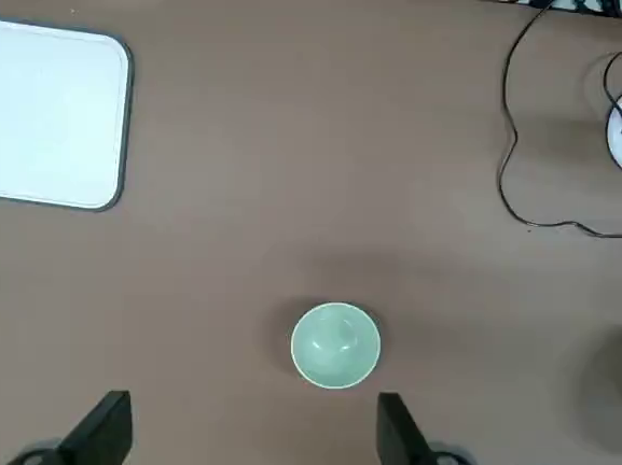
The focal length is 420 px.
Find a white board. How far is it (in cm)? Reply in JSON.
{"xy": [31, 99], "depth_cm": 58.2}
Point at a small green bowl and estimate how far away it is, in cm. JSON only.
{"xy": [335, 338], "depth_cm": 59.9}
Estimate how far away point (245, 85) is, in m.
0.580
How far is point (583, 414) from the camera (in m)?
0.621
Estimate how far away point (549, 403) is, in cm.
62.0
